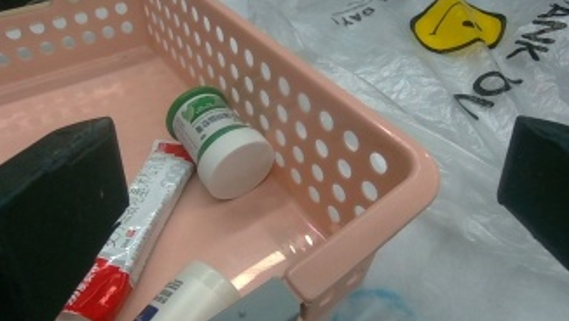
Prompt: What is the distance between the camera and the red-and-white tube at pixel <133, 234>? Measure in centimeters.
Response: ~17.9 cm.

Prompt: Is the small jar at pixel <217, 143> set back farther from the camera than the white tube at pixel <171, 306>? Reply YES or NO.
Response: YES.

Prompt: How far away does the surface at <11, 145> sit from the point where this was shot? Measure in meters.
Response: ~0.241 m.

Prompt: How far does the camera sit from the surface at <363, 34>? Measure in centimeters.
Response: ~34.9 cm.

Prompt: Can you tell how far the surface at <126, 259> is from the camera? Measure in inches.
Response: ~6.7 in.

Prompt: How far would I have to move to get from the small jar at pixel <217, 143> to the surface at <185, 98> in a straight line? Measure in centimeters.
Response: ~3.9 cm.

